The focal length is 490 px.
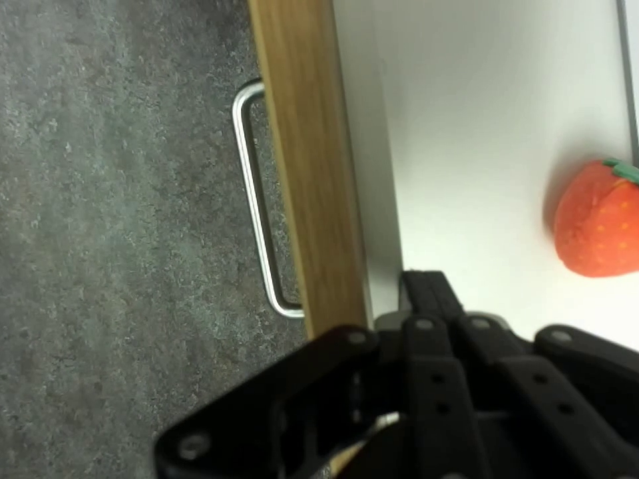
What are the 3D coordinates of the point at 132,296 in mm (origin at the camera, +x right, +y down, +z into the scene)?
(-427, 131, 1129)

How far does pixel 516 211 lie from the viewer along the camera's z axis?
0.24 m

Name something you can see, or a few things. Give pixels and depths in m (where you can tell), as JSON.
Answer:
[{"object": "silver bar handle", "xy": [255, 205]}, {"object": "toy strawberry", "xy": [618, 219], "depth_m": 0.204}]

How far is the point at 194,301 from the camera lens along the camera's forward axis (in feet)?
3.67

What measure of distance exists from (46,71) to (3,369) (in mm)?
738

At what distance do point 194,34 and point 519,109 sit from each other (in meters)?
0.85

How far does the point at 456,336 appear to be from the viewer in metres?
0.12

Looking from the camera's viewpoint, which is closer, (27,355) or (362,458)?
(362,458)

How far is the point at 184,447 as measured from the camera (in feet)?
0.28

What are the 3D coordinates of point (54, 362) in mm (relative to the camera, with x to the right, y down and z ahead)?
(-645, 300, 1206)

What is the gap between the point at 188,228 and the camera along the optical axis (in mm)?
1063

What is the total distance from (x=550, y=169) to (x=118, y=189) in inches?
38.51

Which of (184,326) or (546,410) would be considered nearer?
(546,410)

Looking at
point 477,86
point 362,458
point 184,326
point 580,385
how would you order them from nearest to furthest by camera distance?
1. point 362,458
2. point 580,385
3. point 477,86
4. point 184,326

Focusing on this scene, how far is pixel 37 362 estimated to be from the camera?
1211 mm

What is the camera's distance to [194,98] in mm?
974

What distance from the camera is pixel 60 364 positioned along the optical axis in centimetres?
120.7

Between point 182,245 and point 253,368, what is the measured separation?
33.5cm
